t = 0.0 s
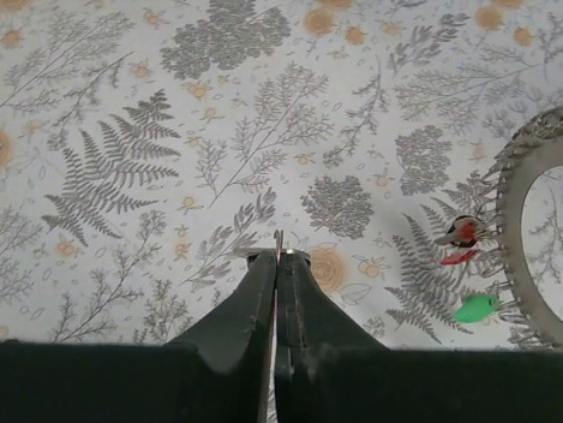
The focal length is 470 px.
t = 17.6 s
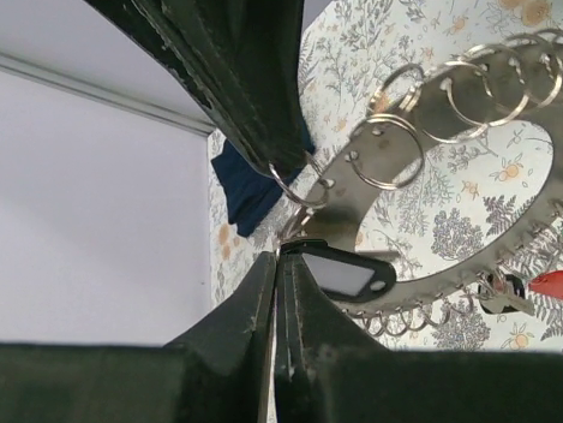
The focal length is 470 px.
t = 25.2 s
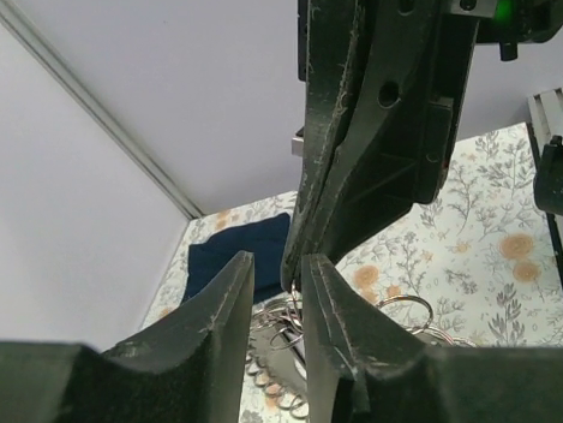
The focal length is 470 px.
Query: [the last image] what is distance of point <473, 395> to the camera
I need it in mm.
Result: 31
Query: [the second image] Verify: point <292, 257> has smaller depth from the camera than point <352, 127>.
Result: yes
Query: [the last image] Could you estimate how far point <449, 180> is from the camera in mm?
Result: 707
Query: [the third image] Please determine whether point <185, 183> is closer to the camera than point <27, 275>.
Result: no
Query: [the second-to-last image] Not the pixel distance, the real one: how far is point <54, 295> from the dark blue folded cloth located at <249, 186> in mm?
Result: 354
